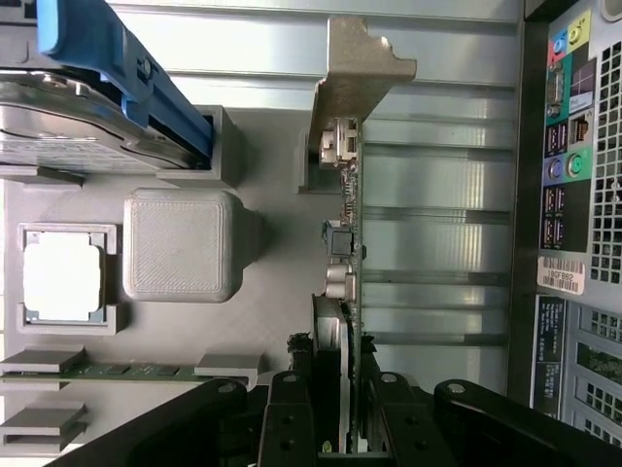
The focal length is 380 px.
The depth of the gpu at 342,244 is 0.145 m.
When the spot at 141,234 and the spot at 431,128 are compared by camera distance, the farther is the spot at 431,128.
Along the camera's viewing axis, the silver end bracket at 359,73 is 0.099 m out.
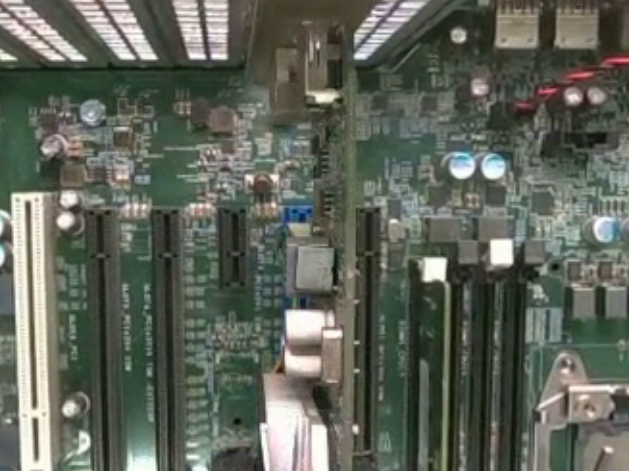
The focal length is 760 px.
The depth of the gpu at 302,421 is 0.133 m.
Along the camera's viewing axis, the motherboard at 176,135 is 0.234 m out.
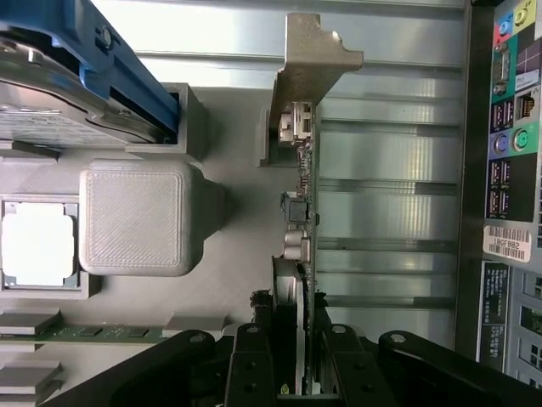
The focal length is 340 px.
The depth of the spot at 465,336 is 0.214 m.
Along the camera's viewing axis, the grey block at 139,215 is 0.079 m out.
